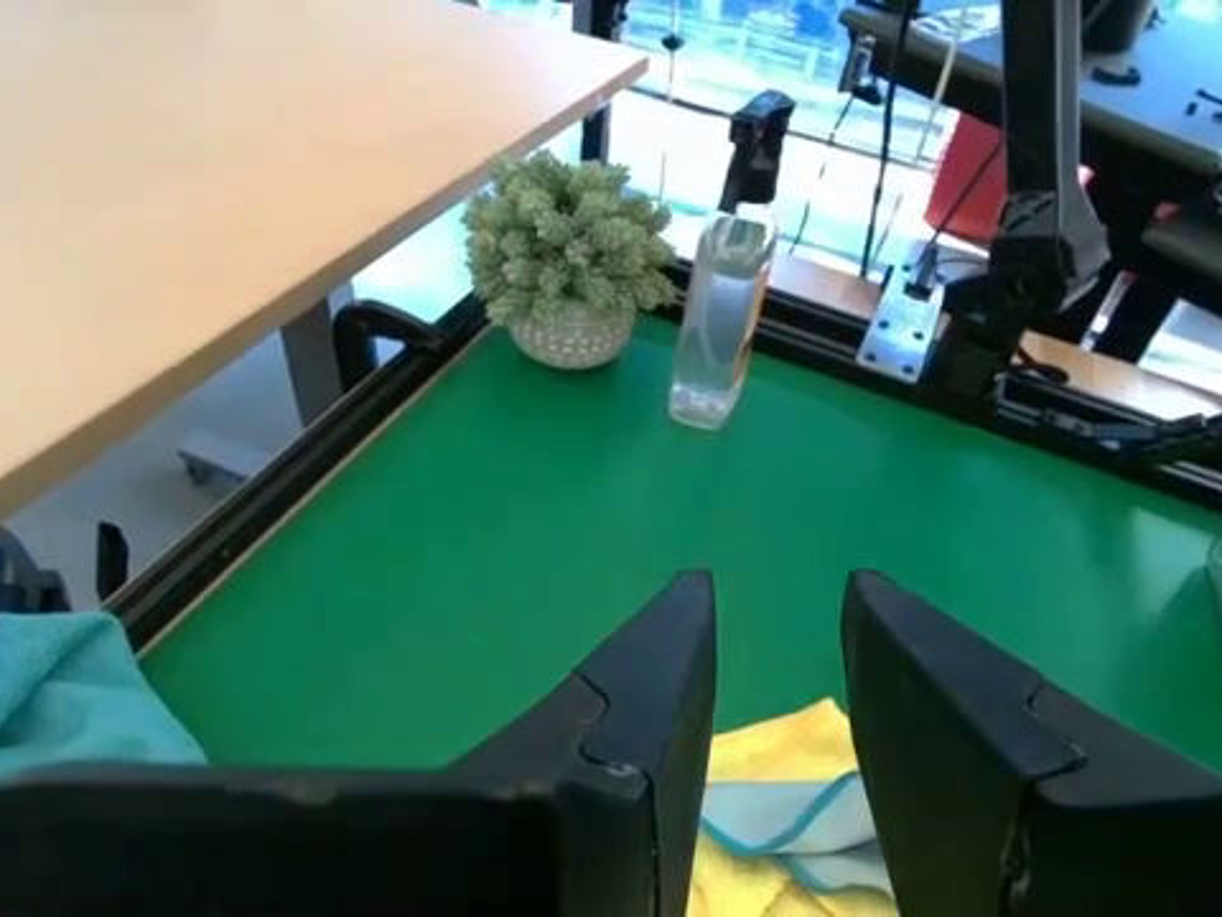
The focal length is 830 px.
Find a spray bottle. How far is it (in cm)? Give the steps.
Location: (742, 230)
Edges: (695, 426), (771, 93)
Apparent span = √((771 - 695)² + (426 - 93)²) = 342 px
Real span ≈ 22.3 cm
Depth = focal length × real span / apparent span = 830 × 22.3 / 342 = 54.1 cm
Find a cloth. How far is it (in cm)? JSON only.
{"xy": [787, 857], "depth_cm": 34.0}
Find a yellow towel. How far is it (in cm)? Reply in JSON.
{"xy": [793, 747], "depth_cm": 41.1}
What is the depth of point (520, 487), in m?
0.524
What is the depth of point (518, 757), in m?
0.060
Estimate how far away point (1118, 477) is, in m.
0.623
